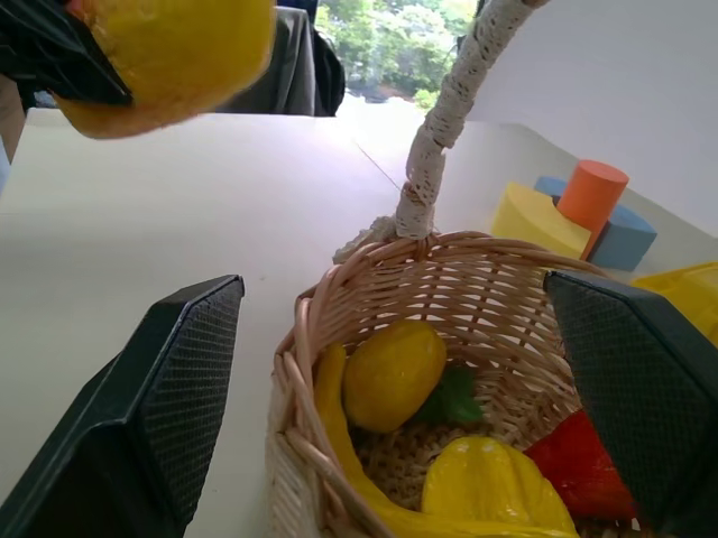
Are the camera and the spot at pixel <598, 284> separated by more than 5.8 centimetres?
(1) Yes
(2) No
1
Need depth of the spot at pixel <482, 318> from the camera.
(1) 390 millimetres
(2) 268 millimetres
2
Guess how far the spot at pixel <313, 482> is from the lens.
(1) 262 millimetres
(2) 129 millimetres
2
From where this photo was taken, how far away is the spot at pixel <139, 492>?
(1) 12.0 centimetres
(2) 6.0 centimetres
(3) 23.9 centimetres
2
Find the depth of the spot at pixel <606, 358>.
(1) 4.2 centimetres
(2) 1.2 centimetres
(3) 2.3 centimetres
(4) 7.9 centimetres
4
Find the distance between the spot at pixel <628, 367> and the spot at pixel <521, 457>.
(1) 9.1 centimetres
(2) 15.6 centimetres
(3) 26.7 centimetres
2
